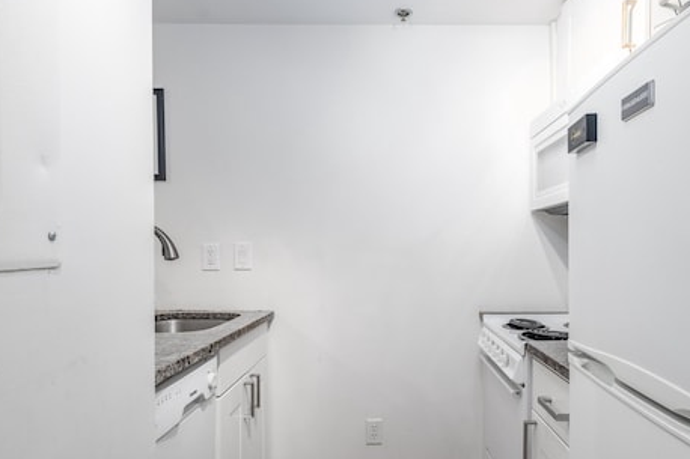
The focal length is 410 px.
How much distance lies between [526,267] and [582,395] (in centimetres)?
127

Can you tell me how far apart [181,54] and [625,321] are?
2.37 m

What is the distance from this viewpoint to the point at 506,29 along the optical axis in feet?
7.06

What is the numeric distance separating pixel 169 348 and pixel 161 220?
1155 millimetres

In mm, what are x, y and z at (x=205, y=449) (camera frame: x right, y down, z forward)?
(-447, 722, 1375)

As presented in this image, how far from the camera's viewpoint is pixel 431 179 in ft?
7.11

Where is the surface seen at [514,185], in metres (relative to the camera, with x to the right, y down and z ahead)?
(0.90, -0.23, 2.11)

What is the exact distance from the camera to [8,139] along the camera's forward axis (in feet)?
1.90

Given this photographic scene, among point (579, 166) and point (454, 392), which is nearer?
point (579, 166)

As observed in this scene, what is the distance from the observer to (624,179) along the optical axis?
766mm

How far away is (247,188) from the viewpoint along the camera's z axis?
2.26 m

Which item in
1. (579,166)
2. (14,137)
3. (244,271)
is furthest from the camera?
(244,271)

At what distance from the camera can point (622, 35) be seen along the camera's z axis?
1.39 metres

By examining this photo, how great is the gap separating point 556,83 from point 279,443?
235 cm

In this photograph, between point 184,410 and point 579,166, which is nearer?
point 579,166

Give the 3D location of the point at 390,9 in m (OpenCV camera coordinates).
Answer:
(0.24, -1.08, 2.10)

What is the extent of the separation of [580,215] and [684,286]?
41cm

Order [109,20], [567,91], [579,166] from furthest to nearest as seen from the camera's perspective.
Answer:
[567,91]
[579,166]
[109,20]

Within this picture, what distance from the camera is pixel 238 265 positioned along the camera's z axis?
2.25m

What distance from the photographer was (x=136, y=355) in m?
0.84

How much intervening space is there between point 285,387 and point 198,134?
141cm

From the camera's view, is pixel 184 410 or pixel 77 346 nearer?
pixel 77 346

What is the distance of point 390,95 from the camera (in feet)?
7.23
